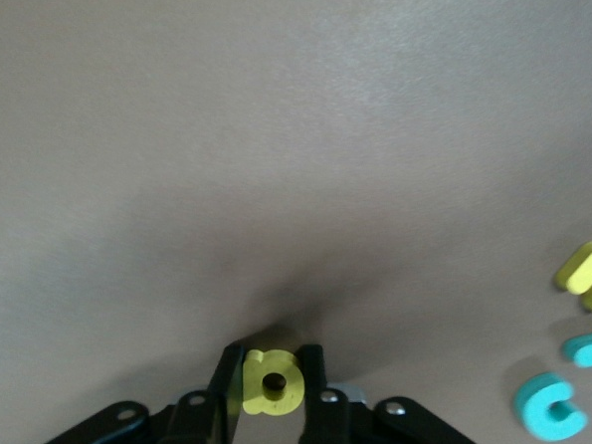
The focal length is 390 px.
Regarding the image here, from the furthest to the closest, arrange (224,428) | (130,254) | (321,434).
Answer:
(130,254) → (224,428) → (321,434)

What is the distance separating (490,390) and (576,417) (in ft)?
0.11

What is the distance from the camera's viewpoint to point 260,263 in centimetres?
14.9

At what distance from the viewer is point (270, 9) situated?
13.5 centimetres

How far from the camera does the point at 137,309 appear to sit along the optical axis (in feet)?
0.50

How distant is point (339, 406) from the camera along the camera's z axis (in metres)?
0.11

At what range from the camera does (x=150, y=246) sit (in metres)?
0.15

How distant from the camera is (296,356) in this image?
0.15 m

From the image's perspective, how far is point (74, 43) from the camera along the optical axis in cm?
13.7

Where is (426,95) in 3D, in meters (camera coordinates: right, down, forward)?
(0.047, -0.046, 0.139)

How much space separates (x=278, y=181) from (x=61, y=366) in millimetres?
117

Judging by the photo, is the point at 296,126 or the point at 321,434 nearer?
the point at 321,434

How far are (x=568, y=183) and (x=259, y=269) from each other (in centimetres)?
12.1

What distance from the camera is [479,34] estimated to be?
5.34 inches

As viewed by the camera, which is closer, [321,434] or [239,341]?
[321,434]

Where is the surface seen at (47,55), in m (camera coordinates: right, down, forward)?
(-0.090, -0.060, 0.138)

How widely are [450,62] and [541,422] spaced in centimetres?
14.5

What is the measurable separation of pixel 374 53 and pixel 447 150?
0.04m

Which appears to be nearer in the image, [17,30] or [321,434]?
[321,434]

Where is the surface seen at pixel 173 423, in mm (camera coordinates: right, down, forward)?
(-33, 54, 103)

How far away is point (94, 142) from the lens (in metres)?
0.14

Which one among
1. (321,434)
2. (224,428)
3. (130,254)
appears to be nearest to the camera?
(321,434)

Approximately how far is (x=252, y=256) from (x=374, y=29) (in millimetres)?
94
